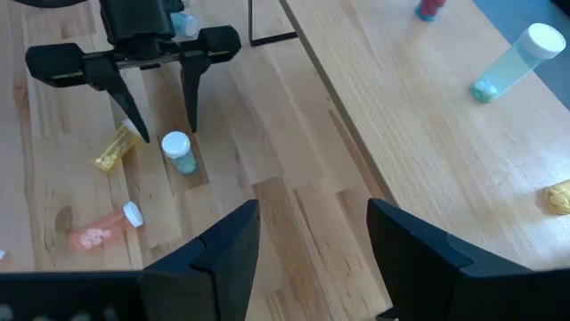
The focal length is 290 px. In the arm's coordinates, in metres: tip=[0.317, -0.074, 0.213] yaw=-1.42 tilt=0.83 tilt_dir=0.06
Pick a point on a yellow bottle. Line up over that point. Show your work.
Yellow bottle: pixel (117, 146)
Where the gripper would land: (280, 270)
Gap right in the picture ≈ -0.193 m
Gap up in the picture ≈ 0.132 m
Picture right, in the arm's axes = (cos(yaw), sin(yaw)) = (cos(-1.42), sin(-1.42)) = (0.150, -0.989)
Picture up, in the arm's axes = (-sin(yaw), cos(yaw)) = (0.989, 0.150)
Move = gap right · picture right + gap up · picture up = -0.193 · (0.150, -0.989) + 0.132 · (0.989, 0.150) = (0.102, 0.211) m
Goal = tip + move = (0.317, -0.074) + (0.102, 0.211) = (0.419, 0.137) m
Length of the move = √(0.102² + 0.211²) = 0.234 m
Already lined up (within 0.02 m)? 0.234 ≥ 0.02, so no
